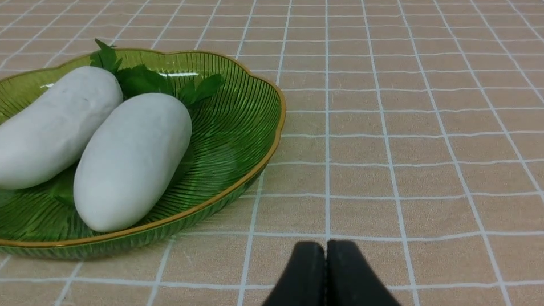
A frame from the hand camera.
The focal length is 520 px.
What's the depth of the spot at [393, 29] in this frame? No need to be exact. 60 centimetres
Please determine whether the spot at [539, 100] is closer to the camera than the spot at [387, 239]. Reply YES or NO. NO
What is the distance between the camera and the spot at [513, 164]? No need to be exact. 38 centimetres
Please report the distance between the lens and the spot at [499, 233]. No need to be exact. 32 centimetres
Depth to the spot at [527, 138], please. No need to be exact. 40 centimetres
